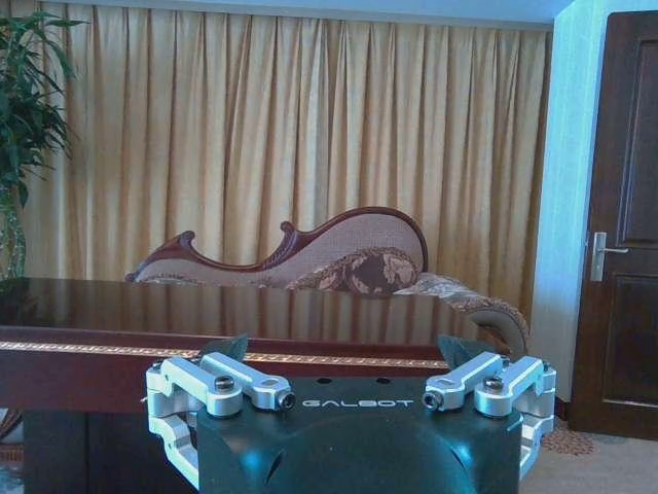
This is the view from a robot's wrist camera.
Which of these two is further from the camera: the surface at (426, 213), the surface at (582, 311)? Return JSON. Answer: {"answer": "surface at (426, 213)"}
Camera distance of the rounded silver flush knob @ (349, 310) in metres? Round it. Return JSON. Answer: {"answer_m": null}
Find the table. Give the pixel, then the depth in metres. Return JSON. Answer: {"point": [104, 355], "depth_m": 0.7}
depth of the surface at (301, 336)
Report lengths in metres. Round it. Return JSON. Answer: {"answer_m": 0.7}
